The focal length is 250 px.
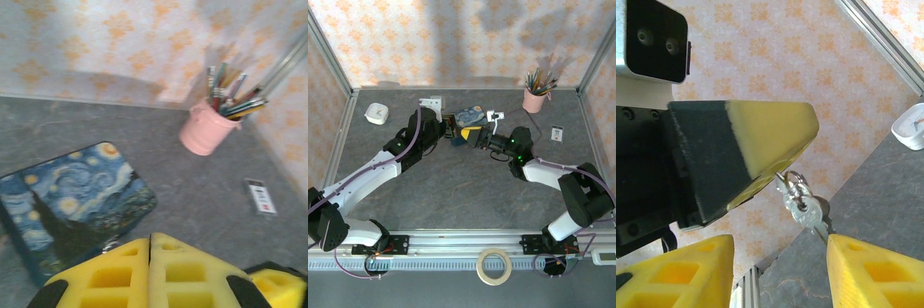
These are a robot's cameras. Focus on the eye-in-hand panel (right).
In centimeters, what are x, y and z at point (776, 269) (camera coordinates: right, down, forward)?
(1.6, 28.7, 62.4)

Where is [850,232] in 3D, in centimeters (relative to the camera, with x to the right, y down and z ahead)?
(16.0, 15.6, 49.0)

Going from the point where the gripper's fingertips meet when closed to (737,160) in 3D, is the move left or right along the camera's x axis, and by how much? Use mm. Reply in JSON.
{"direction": "left", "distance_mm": 18}

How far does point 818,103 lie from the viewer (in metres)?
0.701

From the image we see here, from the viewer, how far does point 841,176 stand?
2.408 ft

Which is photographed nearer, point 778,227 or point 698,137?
point 698,137

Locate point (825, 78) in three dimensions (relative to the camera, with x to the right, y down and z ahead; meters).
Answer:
(0.156, -0.211, 0.695)

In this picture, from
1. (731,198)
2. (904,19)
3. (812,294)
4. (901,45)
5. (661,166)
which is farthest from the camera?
(901,45)

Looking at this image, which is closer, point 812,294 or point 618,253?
point 618,253

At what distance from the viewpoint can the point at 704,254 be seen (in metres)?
0.075

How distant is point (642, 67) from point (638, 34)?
16 millimetres

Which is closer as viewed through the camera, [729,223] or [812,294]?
[812,294]

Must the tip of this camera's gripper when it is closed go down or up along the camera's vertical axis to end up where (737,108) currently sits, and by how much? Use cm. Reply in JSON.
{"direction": "up", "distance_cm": 5.3}

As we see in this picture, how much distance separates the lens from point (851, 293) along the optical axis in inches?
2.52

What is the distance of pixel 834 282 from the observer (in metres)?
0.083

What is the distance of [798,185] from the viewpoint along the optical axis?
12.7 centimetres

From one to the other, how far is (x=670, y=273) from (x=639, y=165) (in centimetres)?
6.6

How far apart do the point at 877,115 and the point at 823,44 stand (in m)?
0.259

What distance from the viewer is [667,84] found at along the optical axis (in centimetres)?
17.0

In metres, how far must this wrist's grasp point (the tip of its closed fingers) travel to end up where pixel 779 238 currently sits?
0.678

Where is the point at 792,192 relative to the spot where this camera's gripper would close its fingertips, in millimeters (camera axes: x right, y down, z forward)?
(7, -15, 33)

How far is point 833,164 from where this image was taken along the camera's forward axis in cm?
72.7

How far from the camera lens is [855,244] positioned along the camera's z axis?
81mm

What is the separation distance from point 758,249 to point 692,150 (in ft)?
2.229

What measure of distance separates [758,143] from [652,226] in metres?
0.069

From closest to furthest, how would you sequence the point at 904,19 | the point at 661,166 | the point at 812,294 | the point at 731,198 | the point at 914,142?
the point at 731,198 → the point at 661,166 → the point at 812,294 → the point at 914,142 → the point at 904,19

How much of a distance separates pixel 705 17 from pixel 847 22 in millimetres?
382
